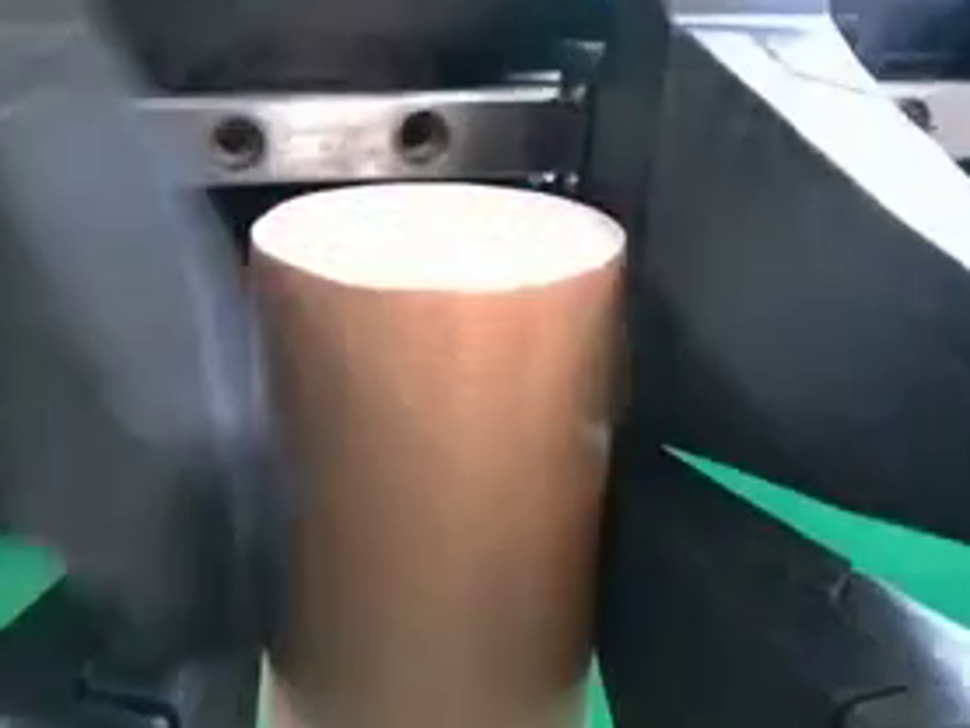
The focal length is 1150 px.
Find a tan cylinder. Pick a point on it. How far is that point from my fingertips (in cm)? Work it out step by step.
Where the fingertips would meet: at (449, 498), depth ≈ 10.9 cm
Tan cylinder: at (418, 519), depth ≈ 8.8 cm
Forward = object depth − fingertip depth = 8.8 − 10.9 = -2.1 cm
Right of the fingertips ≈ -0.4 cm
Down from the fingertips ≈ -0.2 cm
Total distance = √(forward² + right² + down²) = √((-2.1)² + (-0.4)² + (-0.2)²) = 2.1 cm
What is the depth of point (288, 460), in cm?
9.2
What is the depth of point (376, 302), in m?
0.082
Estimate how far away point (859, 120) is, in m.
0.081
